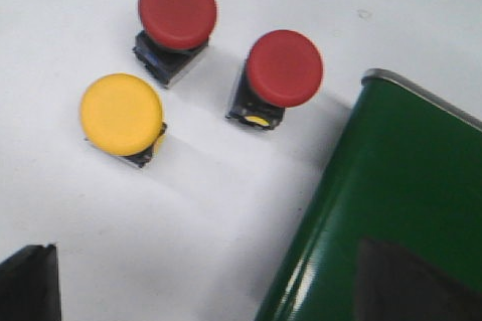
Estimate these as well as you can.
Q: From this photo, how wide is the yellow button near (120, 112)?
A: 1.5 inches
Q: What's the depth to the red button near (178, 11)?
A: 9.4 inches
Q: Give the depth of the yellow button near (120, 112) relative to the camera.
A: 9.0 inches
